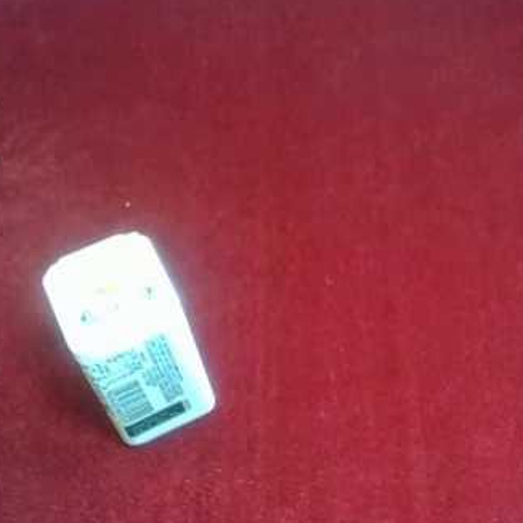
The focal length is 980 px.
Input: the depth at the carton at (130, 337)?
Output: 34.3 centimetres.
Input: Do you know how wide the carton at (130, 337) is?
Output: 4.1 centimetres.
